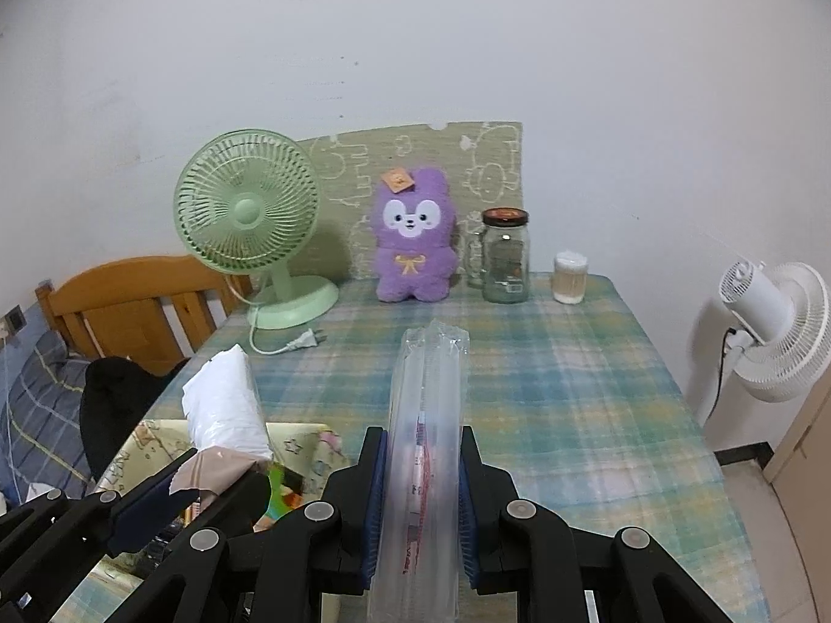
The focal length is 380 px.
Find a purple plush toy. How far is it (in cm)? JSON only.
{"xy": [412, 221], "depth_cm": 56.4}
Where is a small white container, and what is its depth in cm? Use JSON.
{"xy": [570, 267], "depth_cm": 53.5}
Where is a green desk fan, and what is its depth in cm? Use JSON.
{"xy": [246, 196], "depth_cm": 43.2}
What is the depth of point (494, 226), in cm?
52.2
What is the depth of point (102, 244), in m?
0.70
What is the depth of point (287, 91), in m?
0.52
